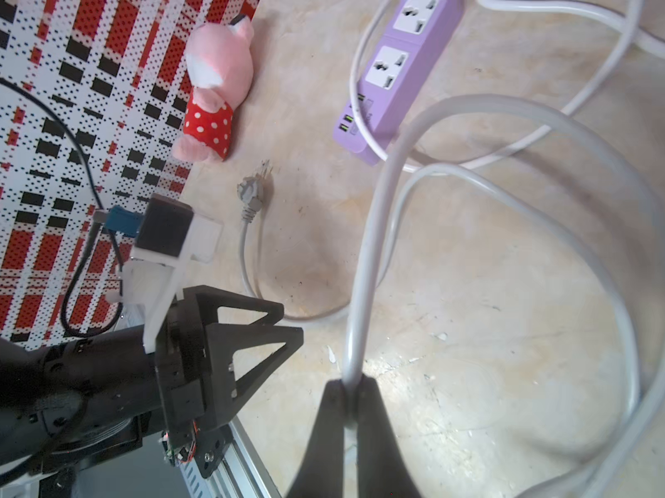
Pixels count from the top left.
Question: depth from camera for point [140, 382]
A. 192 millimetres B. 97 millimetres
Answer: A.

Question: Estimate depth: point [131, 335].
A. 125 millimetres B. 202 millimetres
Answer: B.

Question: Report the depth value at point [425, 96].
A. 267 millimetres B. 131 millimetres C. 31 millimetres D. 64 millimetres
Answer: A.

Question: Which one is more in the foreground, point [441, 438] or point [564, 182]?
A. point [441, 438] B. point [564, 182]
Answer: B.

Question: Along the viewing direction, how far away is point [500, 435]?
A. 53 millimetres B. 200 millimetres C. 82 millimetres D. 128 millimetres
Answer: B.

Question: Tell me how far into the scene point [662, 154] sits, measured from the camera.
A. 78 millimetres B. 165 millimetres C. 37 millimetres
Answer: B.

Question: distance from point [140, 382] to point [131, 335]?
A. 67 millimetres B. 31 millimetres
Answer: B.

